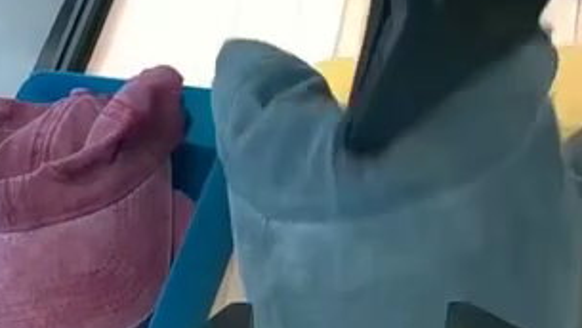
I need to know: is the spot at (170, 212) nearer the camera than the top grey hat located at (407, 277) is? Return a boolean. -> false
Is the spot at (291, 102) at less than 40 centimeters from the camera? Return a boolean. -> true
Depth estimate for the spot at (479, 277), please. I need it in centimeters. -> 24.8 centimeters
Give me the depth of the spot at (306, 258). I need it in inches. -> 10.3 inches
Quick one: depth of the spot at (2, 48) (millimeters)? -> 2172 millimeters
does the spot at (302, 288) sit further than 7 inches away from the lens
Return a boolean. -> true
